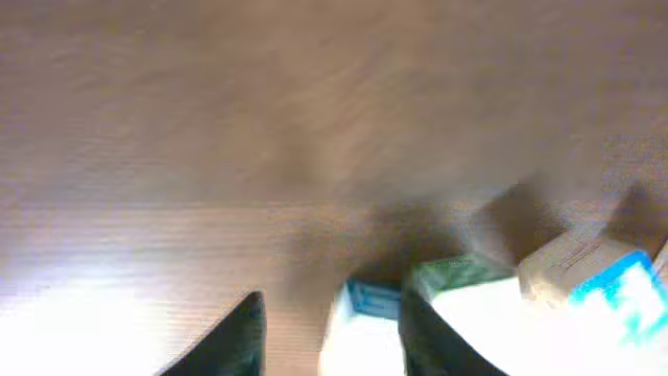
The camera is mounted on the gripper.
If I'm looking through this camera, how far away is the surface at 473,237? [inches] Estimated at 5.9 inches.
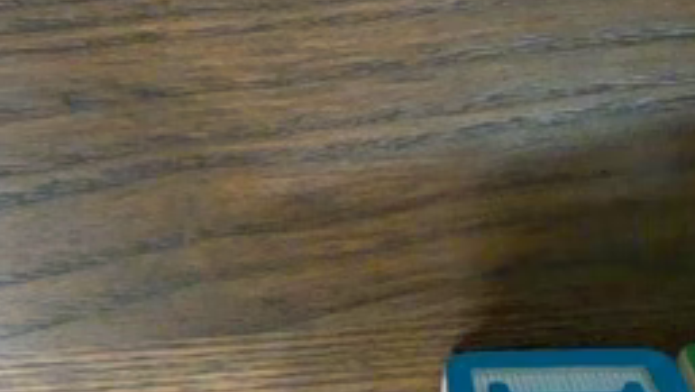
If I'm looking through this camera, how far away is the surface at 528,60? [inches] Estimated at 4.0 inches.
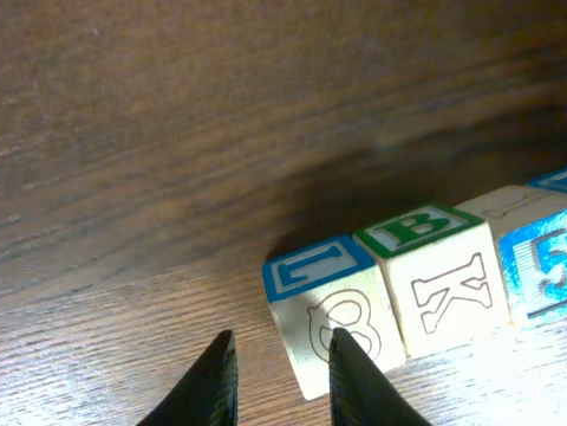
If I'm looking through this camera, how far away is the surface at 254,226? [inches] Estimated at 4.8 inches.
